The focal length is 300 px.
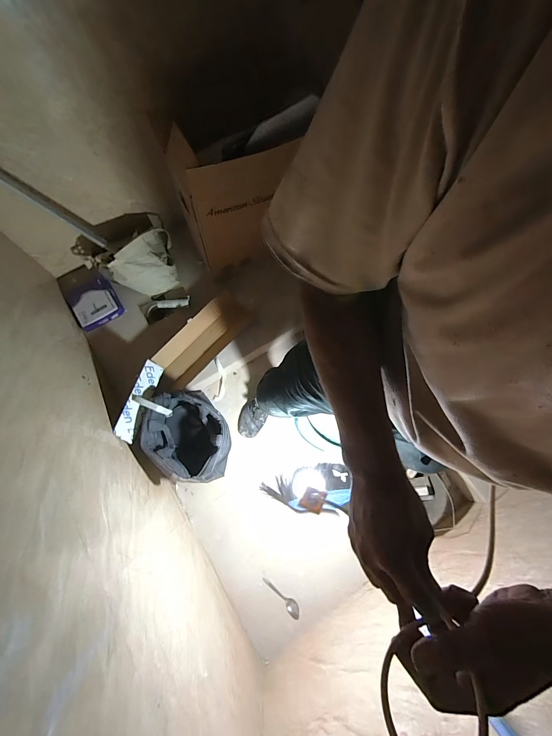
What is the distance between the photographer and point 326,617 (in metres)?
1.067

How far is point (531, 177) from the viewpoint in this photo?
126mm

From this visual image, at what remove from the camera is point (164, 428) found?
1.078 m

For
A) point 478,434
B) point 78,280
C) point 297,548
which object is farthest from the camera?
point 78,280

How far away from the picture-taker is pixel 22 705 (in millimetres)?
759

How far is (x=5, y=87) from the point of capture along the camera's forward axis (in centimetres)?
80.3

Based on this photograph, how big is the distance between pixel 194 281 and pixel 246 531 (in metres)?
1.076

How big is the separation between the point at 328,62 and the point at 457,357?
1.447 m

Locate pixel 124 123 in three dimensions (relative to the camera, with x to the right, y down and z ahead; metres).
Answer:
(-0.518, -0.837, 1.022)

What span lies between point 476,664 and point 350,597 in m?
1.012

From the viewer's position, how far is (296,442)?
130.2cm

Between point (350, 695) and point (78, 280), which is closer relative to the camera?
point (350, 695)

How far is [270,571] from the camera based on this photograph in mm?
1131

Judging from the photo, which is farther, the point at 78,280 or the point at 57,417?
the point at 78,280

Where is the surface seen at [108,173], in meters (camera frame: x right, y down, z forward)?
(-0.629, -0.731, 1.121)

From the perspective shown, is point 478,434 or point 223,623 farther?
point 223,623

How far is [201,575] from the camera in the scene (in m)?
1.068

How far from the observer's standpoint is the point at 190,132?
1.188 metres

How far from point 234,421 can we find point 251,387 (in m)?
0.168

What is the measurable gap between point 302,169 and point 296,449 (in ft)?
3.896

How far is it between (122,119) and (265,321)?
33.56 inches

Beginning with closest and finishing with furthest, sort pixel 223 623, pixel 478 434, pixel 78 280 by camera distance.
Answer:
pixel 478 434
pixel 223 623
pixel 78 280

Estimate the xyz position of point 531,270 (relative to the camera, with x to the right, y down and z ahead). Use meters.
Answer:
(0.122, -0.046, 0.142)
